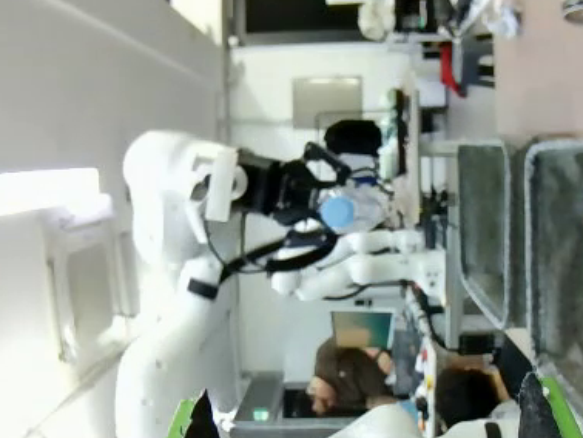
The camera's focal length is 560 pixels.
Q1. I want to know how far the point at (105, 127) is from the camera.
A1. 330.4 cm, roughly.

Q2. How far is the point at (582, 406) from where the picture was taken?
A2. Its depth is about 40.8 cm.

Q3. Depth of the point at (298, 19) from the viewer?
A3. It's roughly 556.8 cm from the lens.

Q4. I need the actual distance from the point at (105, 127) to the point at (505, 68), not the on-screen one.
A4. About 288.2 cm, straight-line.

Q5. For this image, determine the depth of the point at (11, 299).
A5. About 227.4 cm from the camera.

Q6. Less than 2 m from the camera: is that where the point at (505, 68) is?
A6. yes

